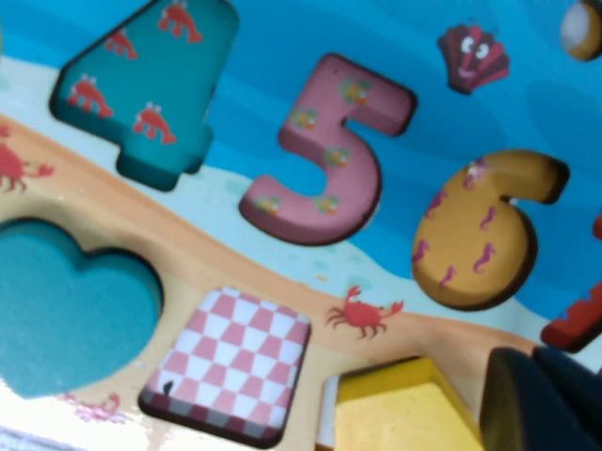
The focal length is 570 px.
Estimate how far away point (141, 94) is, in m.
0.113
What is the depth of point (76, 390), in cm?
12.3
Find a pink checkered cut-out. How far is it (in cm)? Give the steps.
Pixel: (227, 375)
Endpoints: (207, 422), (252, 296)
Size in pixels = √((252 - 207)² + (422 - 296)²) = 134 px
Actual size ≈ 3.3 cm
Depth = focal length × actual size / size in pixels = 570 × 3.3 / 134 = 14.0 cm
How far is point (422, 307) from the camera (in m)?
0.130
